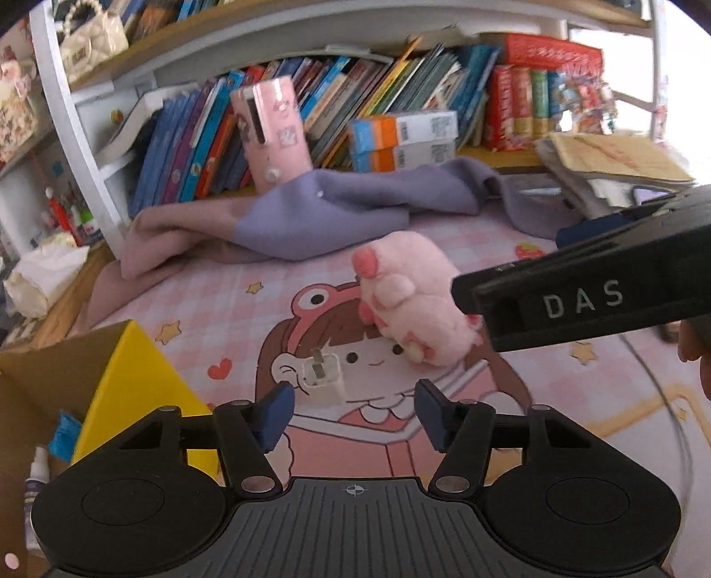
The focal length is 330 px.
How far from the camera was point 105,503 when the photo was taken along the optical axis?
1.68 inches

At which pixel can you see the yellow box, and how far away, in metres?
[129,383], 0.135 metres

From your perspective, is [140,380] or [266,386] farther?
[266,386]

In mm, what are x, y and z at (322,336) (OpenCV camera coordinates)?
(-30, 25, 282)

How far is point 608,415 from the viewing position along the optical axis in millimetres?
179

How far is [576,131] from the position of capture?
0.37 m

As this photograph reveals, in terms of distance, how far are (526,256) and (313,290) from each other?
227 mm

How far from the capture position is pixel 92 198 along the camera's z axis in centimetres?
37.3

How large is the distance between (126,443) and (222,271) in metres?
0.34

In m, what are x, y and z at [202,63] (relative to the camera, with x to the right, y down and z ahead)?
(-0.299, -0.470, 0.460)

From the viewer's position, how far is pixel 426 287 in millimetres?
218

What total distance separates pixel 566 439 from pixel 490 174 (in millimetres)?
351

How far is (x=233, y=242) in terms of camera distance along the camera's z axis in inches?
13.78

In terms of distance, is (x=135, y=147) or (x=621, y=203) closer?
(x=621, y=203)

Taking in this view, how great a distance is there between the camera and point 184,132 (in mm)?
413

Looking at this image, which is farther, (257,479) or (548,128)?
(548,128)

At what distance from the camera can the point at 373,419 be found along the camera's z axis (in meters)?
0.22

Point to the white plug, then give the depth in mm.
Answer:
(322, 378), 216 mm

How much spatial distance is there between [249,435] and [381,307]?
16.4 centimetres
